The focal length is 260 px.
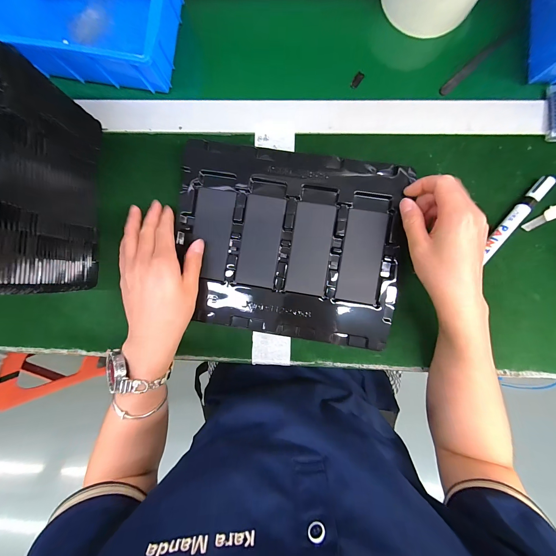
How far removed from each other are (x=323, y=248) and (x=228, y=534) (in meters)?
0.27

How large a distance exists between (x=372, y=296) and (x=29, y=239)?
0.36m

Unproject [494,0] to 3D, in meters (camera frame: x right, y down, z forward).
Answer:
(0.242, -0.311, 0.290)

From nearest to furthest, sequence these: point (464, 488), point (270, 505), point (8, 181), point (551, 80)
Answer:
point (270, 505) → point (8, 181) → point (464, 488) → point (551, 80)

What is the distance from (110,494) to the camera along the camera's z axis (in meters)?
0.26

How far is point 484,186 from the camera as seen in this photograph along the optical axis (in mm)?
319

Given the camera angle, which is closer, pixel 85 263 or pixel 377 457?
pixel 377 457

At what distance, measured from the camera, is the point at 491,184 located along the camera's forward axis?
1.048 ft

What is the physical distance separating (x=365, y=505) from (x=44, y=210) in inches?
15.51

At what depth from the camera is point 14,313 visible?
1.173ft

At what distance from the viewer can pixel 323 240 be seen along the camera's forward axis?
314 mm

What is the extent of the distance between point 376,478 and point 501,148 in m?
0.39

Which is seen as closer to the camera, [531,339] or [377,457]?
[377,457]

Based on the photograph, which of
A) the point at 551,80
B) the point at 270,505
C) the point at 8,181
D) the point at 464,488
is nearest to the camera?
the point at 270,505

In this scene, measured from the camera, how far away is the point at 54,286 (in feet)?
0.95

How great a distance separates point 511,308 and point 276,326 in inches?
11.89

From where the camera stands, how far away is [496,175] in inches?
12.56

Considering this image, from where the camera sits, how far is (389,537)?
0.17 metres

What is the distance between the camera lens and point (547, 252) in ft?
1.05

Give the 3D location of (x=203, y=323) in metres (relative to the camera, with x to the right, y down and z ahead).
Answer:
(-0.096, 0.059, 0.334)

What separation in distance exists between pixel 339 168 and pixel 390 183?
0.06m

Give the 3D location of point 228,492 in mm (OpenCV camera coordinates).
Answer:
(-40, 171, 208)

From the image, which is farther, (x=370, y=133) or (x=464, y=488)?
(x=370, y=133)
